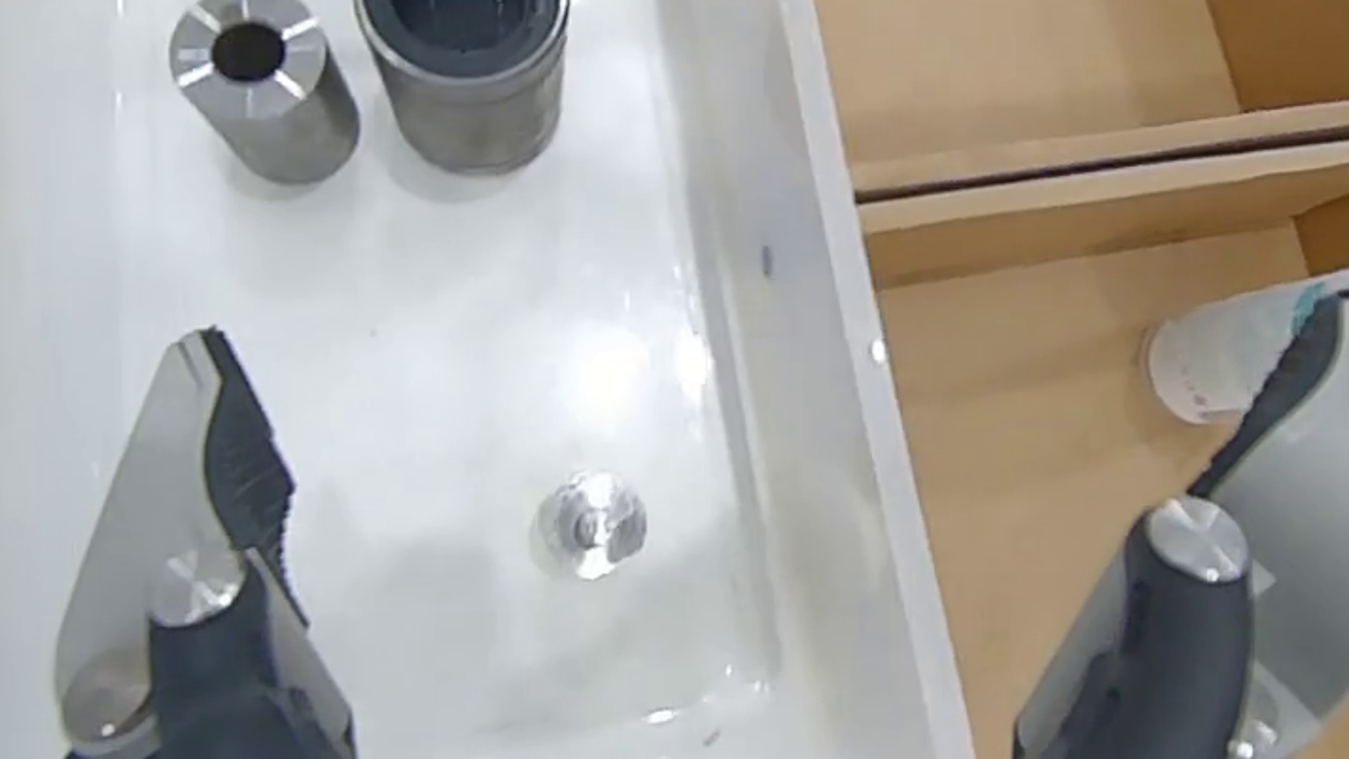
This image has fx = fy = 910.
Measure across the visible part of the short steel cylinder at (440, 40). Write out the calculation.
Actual size ≈ 4.6 cm
Endpoints: (367, 40), (564, 40)
Size in the image = 564 - 367 = 197 px
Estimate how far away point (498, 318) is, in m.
0.278
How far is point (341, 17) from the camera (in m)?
0.289
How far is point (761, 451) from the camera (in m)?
0.279
